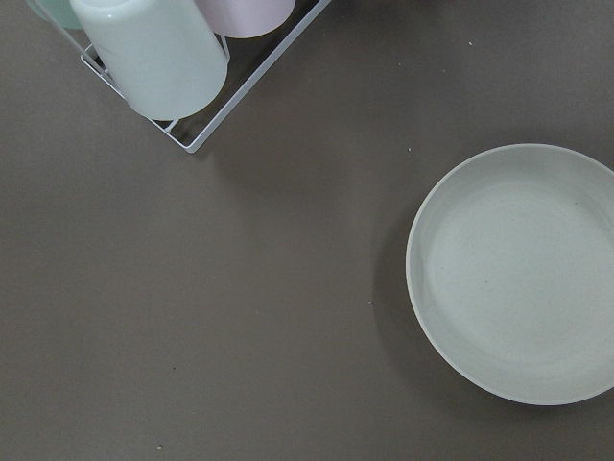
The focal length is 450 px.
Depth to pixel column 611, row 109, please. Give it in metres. 0.380 m
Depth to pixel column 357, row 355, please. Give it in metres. 0.360 m
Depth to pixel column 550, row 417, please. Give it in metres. 0.348 m
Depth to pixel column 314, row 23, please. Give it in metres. 0.399 m
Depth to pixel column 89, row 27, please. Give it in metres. 0.238 m
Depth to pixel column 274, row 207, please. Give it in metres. 0.379 m
